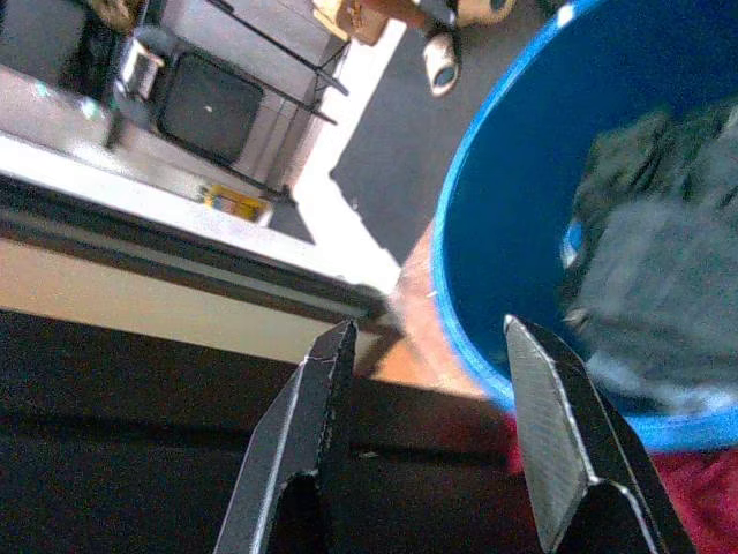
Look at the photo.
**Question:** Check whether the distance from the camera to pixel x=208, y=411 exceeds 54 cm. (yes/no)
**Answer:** no

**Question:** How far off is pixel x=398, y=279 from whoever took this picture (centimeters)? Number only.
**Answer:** 127.6

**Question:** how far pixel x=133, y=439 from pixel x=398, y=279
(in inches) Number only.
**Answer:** 40.1

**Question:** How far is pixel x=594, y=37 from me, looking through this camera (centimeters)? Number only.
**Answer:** 35.1

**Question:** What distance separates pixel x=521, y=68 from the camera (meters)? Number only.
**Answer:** 0.371

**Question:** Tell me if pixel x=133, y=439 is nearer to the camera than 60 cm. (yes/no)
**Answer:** yes

